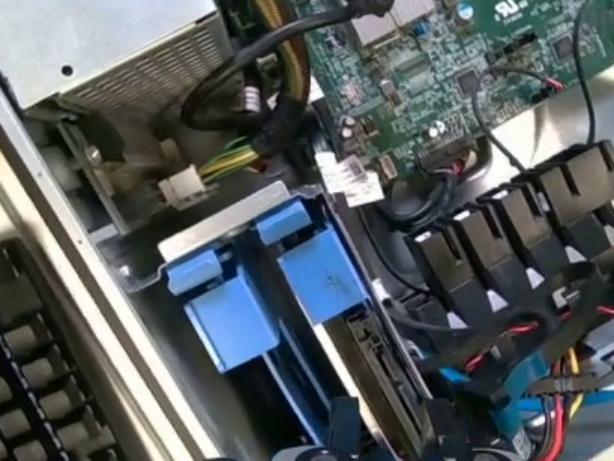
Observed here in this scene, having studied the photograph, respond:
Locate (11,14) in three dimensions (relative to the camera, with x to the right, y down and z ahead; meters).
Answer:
(-0.082, -0.060, 0.170)

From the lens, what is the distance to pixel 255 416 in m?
0.24

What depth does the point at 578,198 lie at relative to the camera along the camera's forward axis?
0.855ft

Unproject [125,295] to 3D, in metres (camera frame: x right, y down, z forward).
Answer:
(-0.053, 0.019, 0.178)

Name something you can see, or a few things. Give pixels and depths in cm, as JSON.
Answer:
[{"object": "disk", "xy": [377, 362], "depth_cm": 20.2}]

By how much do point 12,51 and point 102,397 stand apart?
228mm

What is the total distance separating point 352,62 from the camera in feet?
1.06

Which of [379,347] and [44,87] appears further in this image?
[379,347]

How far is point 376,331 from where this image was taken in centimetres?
20.0

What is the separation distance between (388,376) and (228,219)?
7.6 centimetres

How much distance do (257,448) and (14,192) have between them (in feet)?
0.68

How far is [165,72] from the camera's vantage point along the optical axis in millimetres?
209

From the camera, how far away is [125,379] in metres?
0.35

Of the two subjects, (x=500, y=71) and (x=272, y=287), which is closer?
(x=272, y=287)

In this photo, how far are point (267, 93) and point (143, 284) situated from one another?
172 millimetres

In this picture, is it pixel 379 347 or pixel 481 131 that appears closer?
pixel 379 347

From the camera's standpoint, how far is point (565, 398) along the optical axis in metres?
0.16

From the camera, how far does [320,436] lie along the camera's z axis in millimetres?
225
